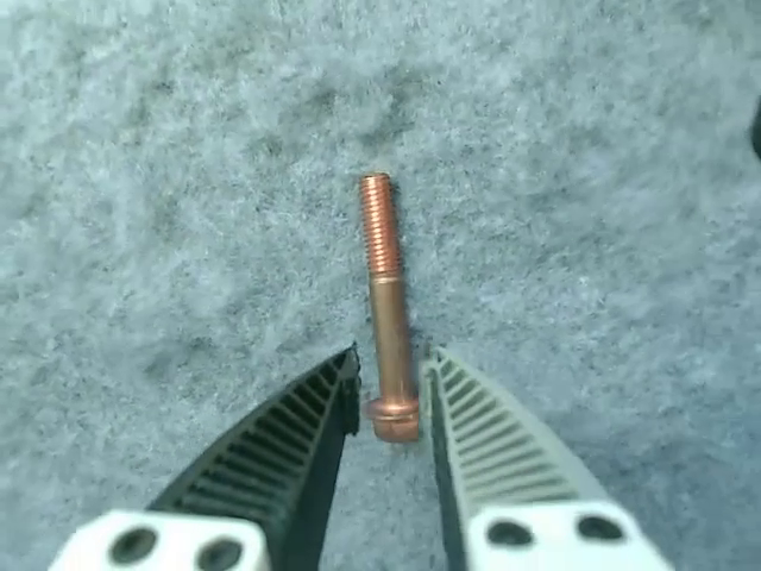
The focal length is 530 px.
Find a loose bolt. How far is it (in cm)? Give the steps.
Location: (383, 299)
Edges: (385, 173), (394, 442)
Apparent size = sqrt((394 - 385)^2 + (442 - 173)^2) = 269 px
True size ≈ 7.4 cm
Depth = focal length * true size / apparent size = 530 * 7.4 / 269 = 14.6 cm
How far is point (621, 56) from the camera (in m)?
0.149
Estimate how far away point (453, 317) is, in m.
0.158
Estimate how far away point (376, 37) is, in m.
0.149
